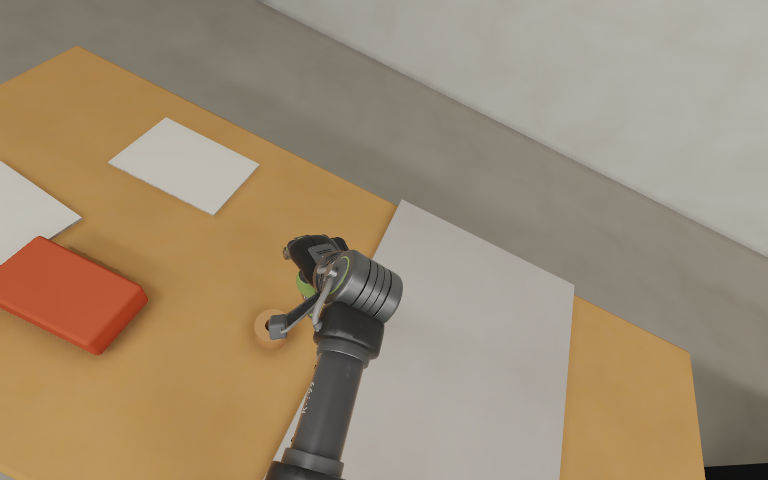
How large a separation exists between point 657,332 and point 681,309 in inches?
11.91

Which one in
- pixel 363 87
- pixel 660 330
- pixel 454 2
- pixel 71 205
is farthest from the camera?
pixel 363 87

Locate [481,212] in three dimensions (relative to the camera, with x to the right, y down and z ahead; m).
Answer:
(0.566, -0.160, 2.251)

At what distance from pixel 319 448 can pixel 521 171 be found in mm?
2518

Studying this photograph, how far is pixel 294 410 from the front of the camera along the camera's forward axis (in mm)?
750

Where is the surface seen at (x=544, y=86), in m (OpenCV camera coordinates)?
(1.033, -0.988, 2.497)

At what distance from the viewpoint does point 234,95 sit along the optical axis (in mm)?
2212

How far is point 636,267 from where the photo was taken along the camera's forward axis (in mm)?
2361

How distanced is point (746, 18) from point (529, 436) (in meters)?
2.38

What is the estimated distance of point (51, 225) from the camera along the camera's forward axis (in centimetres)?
80.3

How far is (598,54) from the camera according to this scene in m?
2.26

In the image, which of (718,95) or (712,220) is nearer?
(718,95)

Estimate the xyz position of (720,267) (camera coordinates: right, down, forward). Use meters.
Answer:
(2.246, 0.184, 2.588)

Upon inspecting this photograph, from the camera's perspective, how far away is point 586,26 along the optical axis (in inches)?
85.75

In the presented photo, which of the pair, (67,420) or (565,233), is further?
(565,233)

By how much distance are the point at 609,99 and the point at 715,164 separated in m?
0.81

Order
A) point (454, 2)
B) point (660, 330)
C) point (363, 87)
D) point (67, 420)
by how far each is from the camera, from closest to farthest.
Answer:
point (67, 420) < point (660, 330) < point (454, 2) < point (363, 87)

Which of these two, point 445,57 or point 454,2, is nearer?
point 454,2

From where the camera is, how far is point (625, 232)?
8.243 ft

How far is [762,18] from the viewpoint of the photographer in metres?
1.89

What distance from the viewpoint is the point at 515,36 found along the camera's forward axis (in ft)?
7.70

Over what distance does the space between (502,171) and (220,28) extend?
203.8cm

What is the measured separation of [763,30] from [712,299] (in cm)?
149.0
